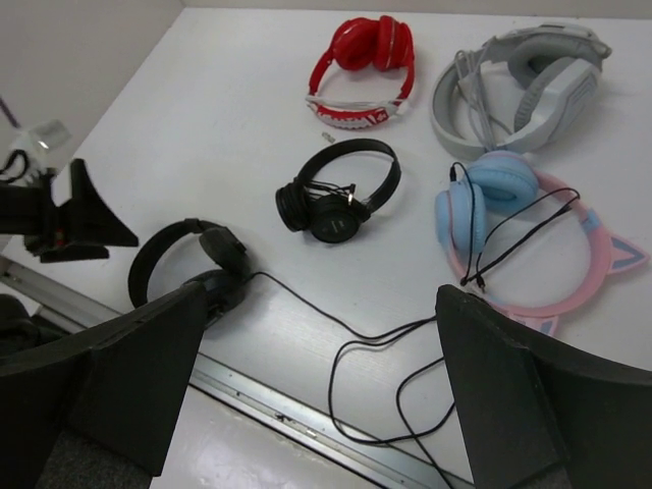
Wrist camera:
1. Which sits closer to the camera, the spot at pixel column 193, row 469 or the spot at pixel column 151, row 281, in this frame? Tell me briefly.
The spot at pixel column 193, row 469, I think.
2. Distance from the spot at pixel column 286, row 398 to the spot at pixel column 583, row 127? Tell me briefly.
About 536 millimetres.
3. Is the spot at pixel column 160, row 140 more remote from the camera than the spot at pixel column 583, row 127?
Yes
